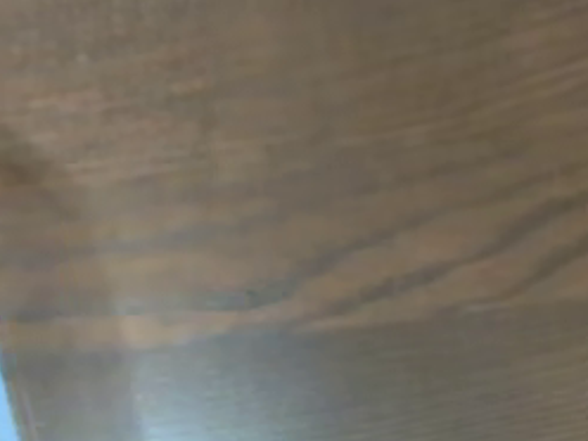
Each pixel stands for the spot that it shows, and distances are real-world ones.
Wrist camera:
How far from pixel column 314, row 84 is pixel column 563, row 202? A rough figure will do. -> 126 millimetres
depth from camera for pixel column 451, row 363
A rough figure will do. -> 348 millimetres
Give me the range from the camera to pixel column 93, row 226. A rough figure will do. -> 357 millimetres
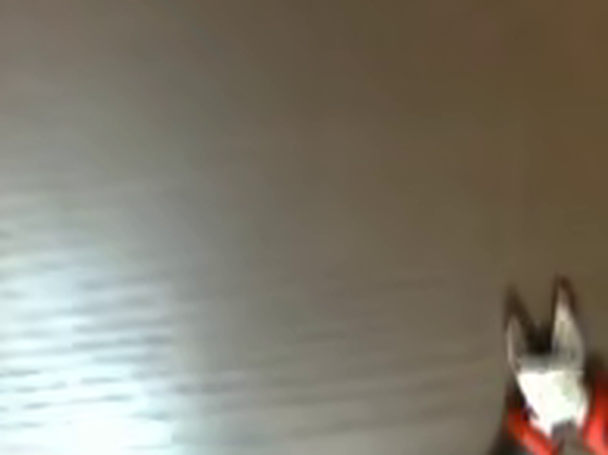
How far from pixel column 484, row 76 is pixel column 260, row 57? A rough figure will do. -> 50 millimetres
depth from camera for pixel column 481, row 129
A rough figure will do. -> 229 millimetres
Give me the range from the camera to pixel column 123, row 387. A rough figure will do. -> 249 millimetres
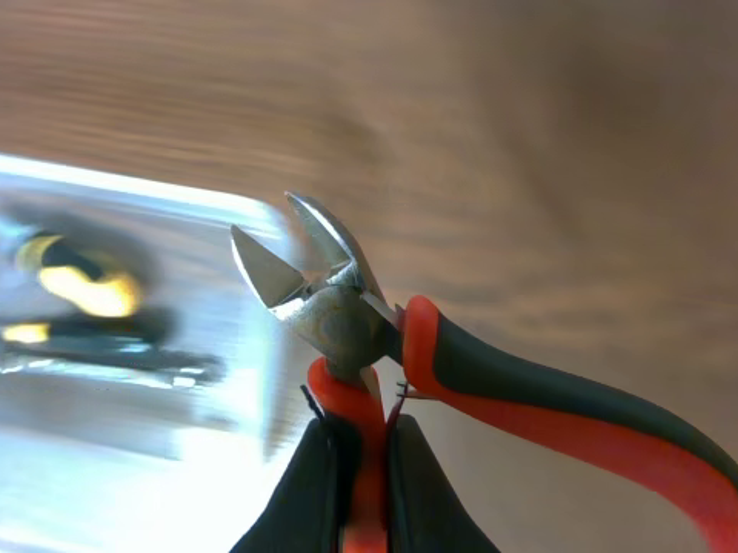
How far from pixel column 532, row 172 is pixel column 565, row 142? A rough figure will do. -> 26 millimetres
depth from camera for pixel column 225, row 327
A rough figure will do. -> 315 millimetres
Give me the range from the camera to pixel column 129, row 496. A rough figure will do. -> 322 millimetres
